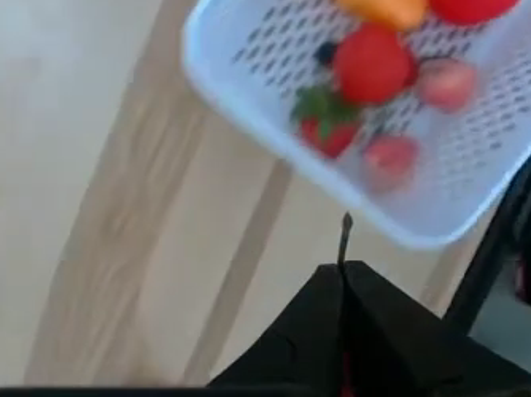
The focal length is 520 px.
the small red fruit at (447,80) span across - 0.031 metres
